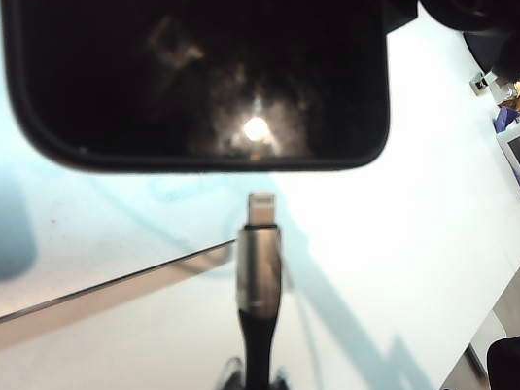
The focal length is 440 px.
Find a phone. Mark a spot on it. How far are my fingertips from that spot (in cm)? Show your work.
Where the fingertips would meet: at (255, 387), depth ≈ 9.5 cm
Phone: at (194, 63), depth ≈ 8.5 cm
Ahead = object depth − fingertip depth = 8.5 − 9.5 = -1.0 cm
Right of the fingertips ≈ -1.1 cm
Down from the fingertips ≈ -6.6 cm
Straight-line distance = √(ahead² + right² + down²) = √((-1.0)² + (-1.1)² + (-6.6)²) = 6.8 cm
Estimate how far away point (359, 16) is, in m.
0.107
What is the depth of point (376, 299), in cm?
40.2
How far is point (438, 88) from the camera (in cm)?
84.0
